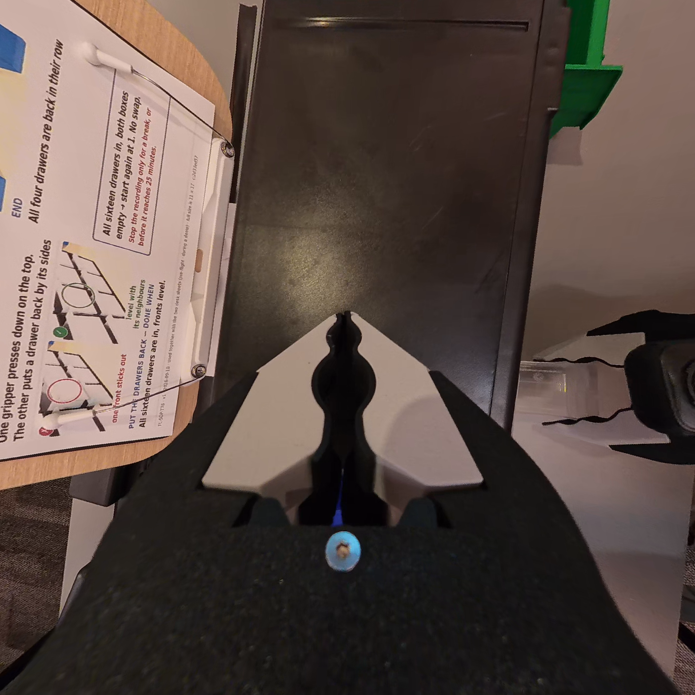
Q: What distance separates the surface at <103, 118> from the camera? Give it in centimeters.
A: Around 19.7 centimeters
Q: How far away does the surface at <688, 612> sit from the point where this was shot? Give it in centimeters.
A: Around 89.4 centimeters
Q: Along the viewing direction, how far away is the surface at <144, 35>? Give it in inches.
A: Around 8.4 inches
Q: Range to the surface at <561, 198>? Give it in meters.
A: Around 0.348 meters
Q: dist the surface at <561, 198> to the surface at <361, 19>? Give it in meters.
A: Around 0.313 meters
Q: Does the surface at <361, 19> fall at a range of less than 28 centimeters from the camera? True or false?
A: True
